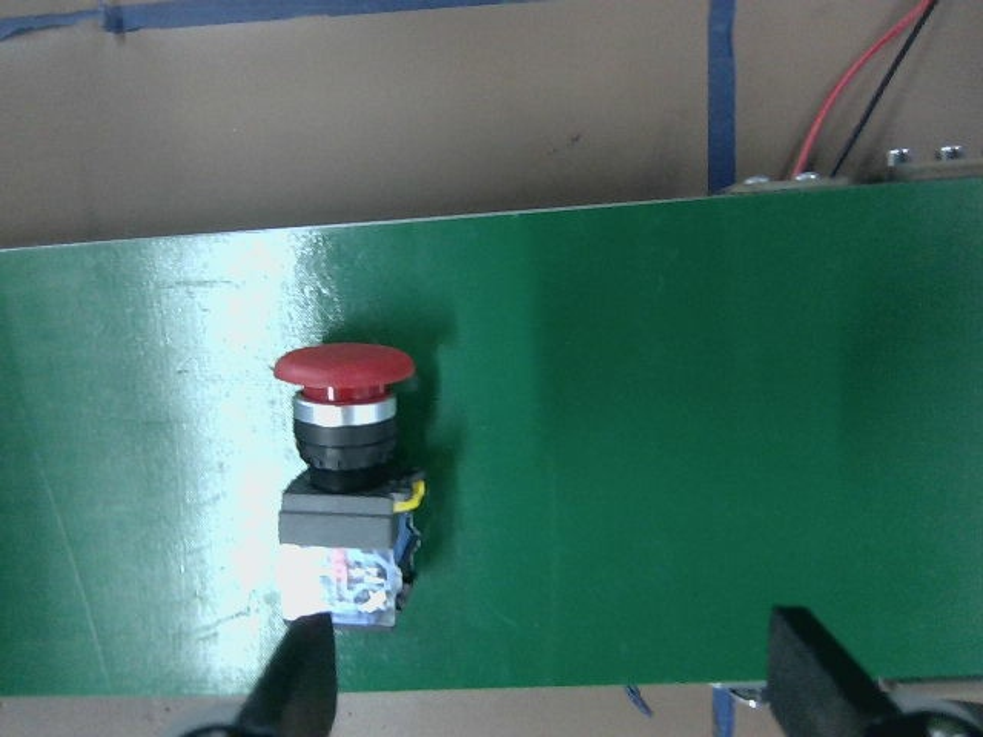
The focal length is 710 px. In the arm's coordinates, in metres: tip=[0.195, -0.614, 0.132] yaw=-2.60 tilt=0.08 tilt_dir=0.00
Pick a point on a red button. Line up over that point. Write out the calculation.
Red button: pixel (335, 372)
Going straight down, the gripper lands at: (548, 535)
Error right in the picture: about -0.058 m
Error up in the picture: about 0.056 m
Picture right, in the arm's axes = (cos(yaw), sin(yaw)) = (cos(-2.60), sin(-2.60)) = (-0.857, -0.516)
Picture up, in the arm's axes = (-sin(yaw), cos(yaw)) = (0.516, -0.857)
Move = error right * picture right + error up * picture up = -0.058 * (-0.857, -0.516) + 0.056 * (0.516, -0.857) = (0.079, -0.018) m
Target = tip + move = (0.195, -0.614) + (0.079, -0.018) = (0.274, -0.632) m
Length of the move = sqrt(0.079^2 + (-0.018)^2) = 0.081 m
Lined up before moving (within 0.02 m)? 0.081 >= 0.02, so no
